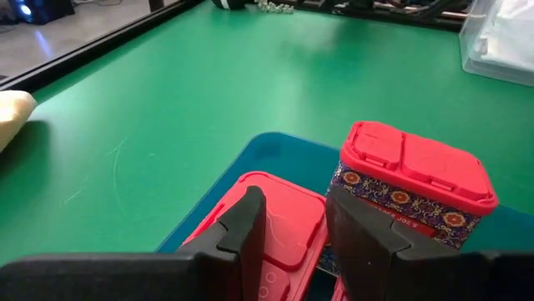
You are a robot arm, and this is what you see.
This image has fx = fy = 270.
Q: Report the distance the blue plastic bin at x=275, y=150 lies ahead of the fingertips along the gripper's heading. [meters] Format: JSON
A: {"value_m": 0.124}
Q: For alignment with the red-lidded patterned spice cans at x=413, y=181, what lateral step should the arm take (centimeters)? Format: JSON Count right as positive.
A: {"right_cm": 4.7}
